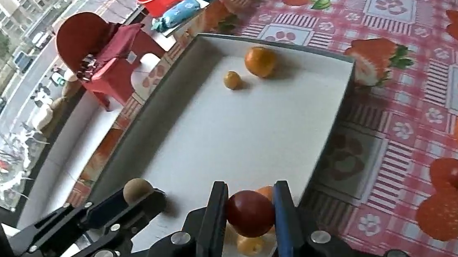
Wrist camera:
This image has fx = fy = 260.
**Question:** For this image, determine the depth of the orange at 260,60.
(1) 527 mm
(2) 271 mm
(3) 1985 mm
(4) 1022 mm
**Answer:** 2

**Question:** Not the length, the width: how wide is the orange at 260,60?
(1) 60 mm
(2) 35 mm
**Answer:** 2

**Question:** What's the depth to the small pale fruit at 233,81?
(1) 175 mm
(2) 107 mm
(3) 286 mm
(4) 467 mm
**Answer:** 3

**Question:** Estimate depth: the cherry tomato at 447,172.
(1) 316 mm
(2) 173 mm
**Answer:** 2

